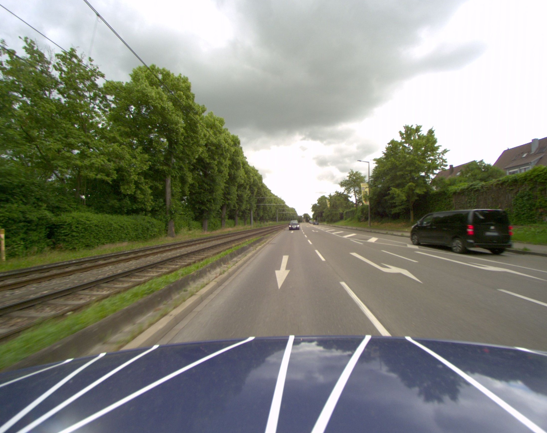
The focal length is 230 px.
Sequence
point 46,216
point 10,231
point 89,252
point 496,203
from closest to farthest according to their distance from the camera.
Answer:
point 10,231 → point 46,216 → point 89,252 → point 496,203

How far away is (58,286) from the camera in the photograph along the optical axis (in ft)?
24.3

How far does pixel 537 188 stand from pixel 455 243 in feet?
31.4

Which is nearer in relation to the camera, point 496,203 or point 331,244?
point 331,244

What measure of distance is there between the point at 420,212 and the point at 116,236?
30937 millimetres

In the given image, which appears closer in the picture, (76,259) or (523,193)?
(76,259)

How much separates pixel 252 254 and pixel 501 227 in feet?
32.1

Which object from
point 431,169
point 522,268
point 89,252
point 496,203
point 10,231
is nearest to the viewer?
point 522,268

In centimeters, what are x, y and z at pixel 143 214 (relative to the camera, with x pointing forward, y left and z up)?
(2020, 1084, 13)

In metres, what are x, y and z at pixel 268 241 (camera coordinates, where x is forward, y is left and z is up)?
(17.31, 0.33, -1.91)

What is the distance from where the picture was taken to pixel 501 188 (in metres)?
15.0

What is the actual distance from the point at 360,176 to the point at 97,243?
4773 centimetres

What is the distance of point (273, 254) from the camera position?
1143 cm

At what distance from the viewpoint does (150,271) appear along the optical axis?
29.8ft

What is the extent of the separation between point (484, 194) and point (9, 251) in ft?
92.1

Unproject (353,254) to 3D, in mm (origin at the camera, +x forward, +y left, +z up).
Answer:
(10196, -3743, -1781)

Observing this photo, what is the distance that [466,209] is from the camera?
60.2 ft

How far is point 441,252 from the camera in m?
10.2

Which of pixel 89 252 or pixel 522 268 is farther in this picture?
pixel 89 252

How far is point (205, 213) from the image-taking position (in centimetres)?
2981

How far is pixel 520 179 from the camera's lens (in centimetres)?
1357

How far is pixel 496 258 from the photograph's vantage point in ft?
24.7

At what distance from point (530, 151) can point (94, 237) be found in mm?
57480
